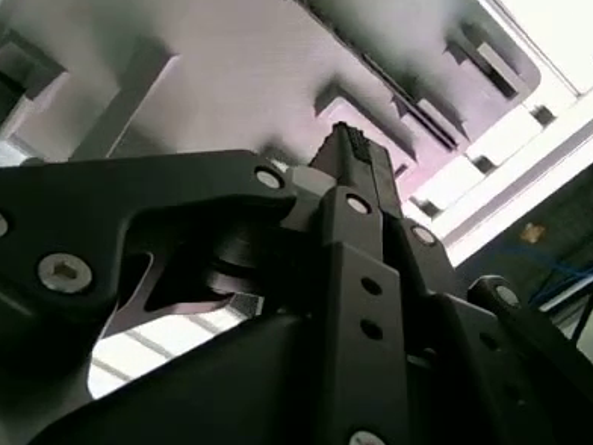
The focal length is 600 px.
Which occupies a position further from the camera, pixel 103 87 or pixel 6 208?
pixel 103 87

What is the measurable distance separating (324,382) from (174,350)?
358 millimetres

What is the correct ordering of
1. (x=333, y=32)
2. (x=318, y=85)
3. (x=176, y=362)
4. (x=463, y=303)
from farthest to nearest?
(x=318, y=85) > (x=333, y=32) > (x=463, y=303) > (x=176, y=362)

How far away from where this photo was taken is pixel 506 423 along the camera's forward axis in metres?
0.079

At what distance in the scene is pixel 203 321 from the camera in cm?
40.2

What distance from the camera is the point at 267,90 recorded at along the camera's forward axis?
0.297 metres

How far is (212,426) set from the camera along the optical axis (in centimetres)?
7.0

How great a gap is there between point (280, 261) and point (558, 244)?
4.598 feet

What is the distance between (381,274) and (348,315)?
0.017 meters

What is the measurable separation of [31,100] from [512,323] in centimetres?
22.8

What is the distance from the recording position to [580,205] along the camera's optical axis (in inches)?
51.66

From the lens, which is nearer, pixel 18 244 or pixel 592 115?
pixel 18 244

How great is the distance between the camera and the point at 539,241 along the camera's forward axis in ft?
4.518

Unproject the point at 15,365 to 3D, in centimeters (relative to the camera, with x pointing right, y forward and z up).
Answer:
(-3.5, 7.5, -1.8)

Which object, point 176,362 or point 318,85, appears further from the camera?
point 318,85

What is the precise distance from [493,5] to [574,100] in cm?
7.0

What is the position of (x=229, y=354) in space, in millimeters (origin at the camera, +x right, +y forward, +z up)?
(-9, 80, -17)

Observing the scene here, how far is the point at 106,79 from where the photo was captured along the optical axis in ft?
0.975

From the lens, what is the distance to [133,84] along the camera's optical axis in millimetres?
258

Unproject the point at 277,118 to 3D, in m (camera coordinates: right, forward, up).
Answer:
(-0.010, 0.306, 0.053)

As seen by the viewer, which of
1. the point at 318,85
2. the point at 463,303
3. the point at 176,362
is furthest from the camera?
the point at 318,85

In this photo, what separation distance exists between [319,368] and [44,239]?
4.0 centimetres

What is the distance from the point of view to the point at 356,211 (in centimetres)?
12.1
